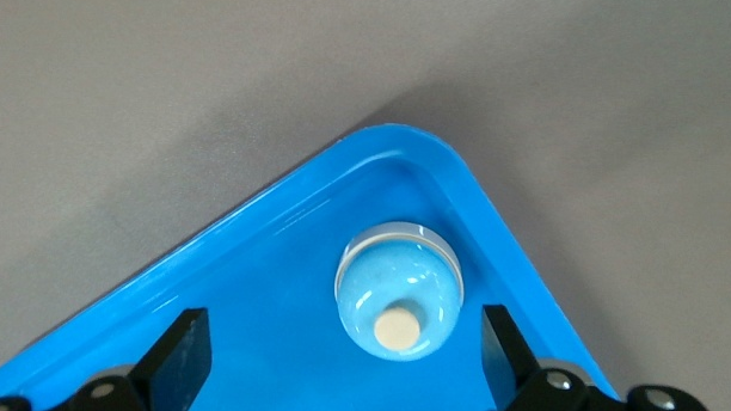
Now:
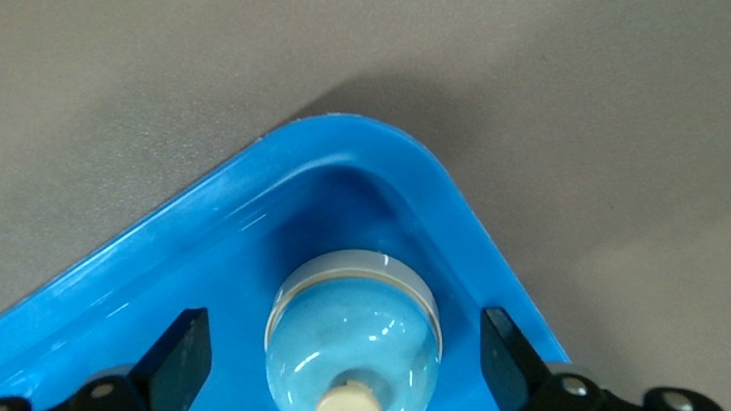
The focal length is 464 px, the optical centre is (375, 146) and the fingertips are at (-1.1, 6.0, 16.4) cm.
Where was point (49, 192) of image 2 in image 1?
[183, 178]
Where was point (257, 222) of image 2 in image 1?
[330, 201]
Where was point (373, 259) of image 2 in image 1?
[412, 228]
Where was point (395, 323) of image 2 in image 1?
[429, 272]
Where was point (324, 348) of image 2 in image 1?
[379, 286]
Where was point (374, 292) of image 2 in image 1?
[413, 250]
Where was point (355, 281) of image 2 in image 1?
[399, 242]
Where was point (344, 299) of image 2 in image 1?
[392, 254]
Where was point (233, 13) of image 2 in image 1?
[316, 54]
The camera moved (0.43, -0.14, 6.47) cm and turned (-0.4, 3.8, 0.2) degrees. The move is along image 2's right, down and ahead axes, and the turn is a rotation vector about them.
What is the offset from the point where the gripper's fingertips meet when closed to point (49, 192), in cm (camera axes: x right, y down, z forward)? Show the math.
In image 1: (183, 178)
Lens distortion: small
With the camera's turn undone = (183, 178) rotated by (0.4, -3.8, -0.2) degrees = (146, 176)
Shift in x = 146 − 49 = 97 px
Pixels from centre = 146 − 375 = -229 px
Depth = (focal length × move right − pixels from centre × move ahead) / shift = (464 × 0.43 − (-229) × 6.47) / 97 = (199.52 − (-1481.63)) / 97 = 1681.15 / 97 = 17.3 cm
Right of the camera ≈ -12.3 cm
Down from the camera ≈ 1.8 cm
From the fingertips = (right, down, depth) − fingertips = (-12.3, 1.8, 17.3) − (-1.1, 6.0, 16.4) = (-11.2, -4.2, 0.9) cm
Is that point where the fingertips would close? no
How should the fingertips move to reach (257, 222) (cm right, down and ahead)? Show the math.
In image 1: (330, 201)
Lens distortion: small
With the camera's turn undone = (330, 201) rotated by (0.4, -3.8, -0.2) degrees = (299, 198)
Shift in x = 299 − 257 = 42 px
Pixels from centre = 299 − 375 = -76 px
Depth = (focal length × move right − pixels from centre × move ahead) / shift = (464 × 0.43 − (-76) × 6.47) / 42 = (199.52 − (-491.72)) / 42 = 691.24 / 42 = 16.5 cm
Right of the camera = (x − centre x) × depth / focal length = (257 − 375) × 16.5 / 464 = -4.2 cm
Down from the camera = (y − centre y) × depth / focal length = (222 − 146) × 16.5 / 464 = 2.7 cm
From the fingertips = (right, down, depth) − fingertips = (-4.2, 2.7, 16.5) − (-1.1, 6.0, 16.4) = (-3.1, -3.3, 0.1) cm
Is that point where the fingertips would close? no
